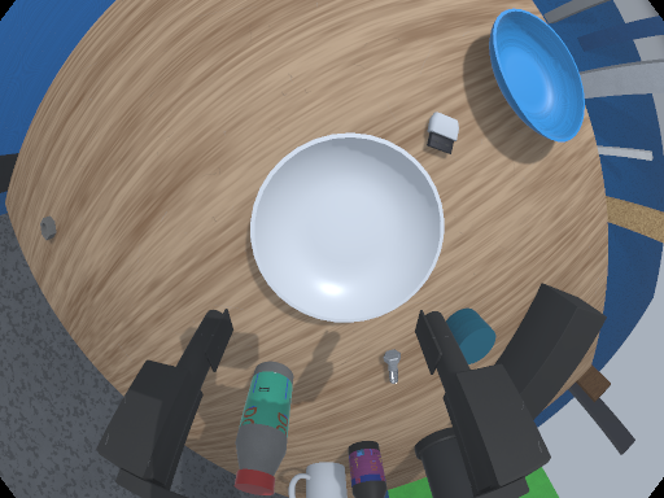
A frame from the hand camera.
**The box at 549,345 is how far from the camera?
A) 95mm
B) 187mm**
B) 187mm

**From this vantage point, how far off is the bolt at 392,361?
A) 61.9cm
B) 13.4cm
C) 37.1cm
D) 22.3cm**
D) 22.3cm

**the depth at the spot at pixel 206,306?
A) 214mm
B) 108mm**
A) 214mm

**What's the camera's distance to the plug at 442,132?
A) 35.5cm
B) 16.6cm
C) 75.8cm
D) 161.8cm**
B) 16.6cm

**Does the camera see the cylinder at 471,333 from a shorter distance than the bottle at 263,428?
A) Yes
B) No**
B) No

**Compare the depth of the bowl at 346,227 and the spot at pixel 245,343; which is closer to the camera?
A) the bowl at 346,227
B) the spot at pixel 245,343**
A) the bowl at 346,227

